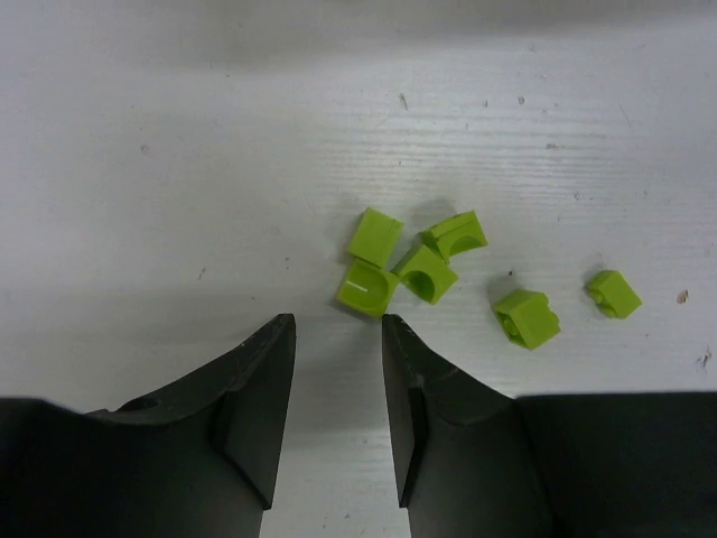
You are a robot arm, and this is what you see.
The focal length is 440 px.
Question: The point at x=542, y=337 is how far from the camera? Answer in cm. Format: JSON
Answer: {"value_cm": 14.8}

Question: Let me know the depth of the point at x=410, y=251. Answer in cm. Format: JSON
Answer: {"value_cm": 15.4}

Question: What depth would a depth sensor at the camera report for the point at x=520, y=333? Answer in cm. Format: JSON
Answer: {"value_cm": 14.7}

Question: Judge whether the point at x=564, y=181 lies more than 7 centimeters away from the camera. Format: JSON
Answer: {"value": true}

